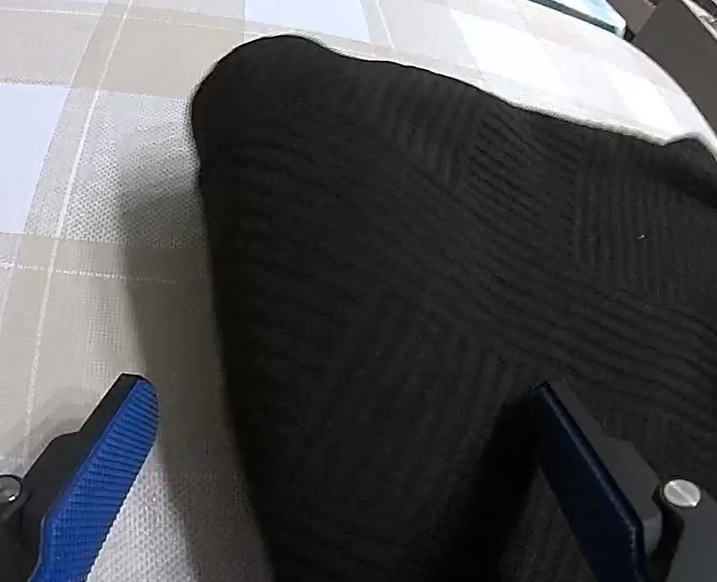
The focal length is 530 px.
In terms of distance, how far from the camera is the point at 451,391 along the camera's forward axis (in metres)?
0.14

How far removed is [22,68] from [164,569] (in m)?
0.22

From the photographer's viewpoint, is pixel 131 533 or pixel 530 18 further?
pixel 530 18

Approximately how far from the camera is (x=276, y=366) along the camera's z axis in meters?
0.14

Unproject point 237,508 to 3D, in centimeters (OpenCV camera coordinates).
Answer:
(-3.5, 6.6, 14.5)

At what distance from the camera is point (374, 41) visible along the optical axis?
296mm

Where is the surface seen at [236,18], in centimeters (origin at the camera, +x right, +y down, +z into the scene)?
(-6.9, -15.4, 26.5)

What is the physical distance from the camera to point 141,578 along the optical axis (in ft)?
0.41

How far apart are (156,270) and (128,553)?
0.313ft

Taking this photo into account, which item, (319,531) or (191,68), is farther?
(191,68)

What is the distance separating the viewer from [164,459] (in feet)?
0.47

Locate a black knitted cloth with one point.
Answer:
(440, 258)

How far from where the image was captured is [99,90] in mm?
204

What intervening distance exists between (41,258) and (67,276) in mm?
12

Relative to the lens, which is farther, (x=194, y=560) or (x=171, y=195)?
(x=171, y=195)

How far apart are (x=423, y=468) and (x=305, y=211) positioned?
7.8cm

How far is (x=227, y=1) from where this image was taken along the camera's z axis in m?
0.27

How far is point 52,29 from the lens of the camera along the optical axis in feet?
0.70
